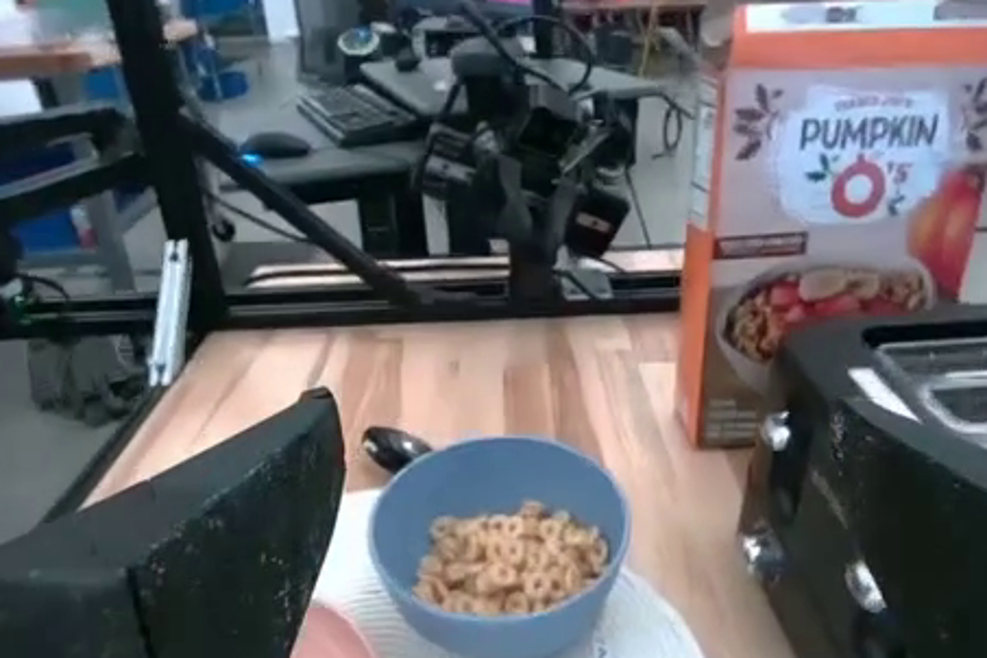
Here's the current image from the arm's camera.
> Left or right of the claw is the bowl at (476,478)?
Left.
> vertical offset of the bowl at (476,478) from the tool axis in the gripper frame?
Down: 21.4 cm.
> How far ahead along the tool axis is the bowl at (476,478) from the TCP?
30.0 cm.
